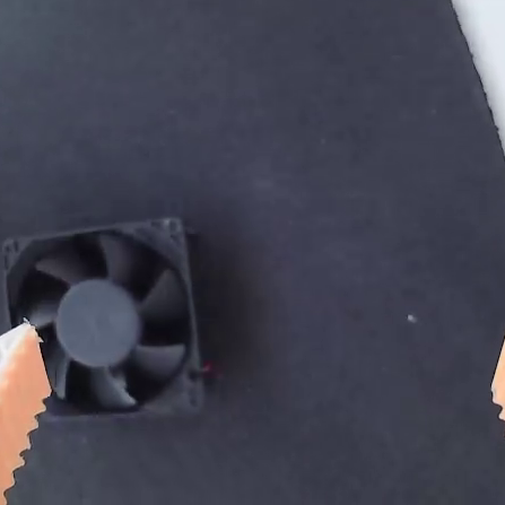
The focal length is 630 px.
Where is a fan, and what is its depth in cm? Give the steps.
Location: (105, 301)
Endpoints: (69, 236), (150, 398)
Size in the image = sqrt((150 - 69)^2 + (398 - 236)^2) = 181 px
True size ≈ 8.7 cm
Distance = focal length * true size / size in the image = 630 * 8.7 / 181 = 30.3 cm
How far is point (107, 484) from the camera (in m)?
0.309
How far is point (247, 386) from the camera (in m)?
0.315
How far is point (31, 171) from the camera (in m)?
0.319
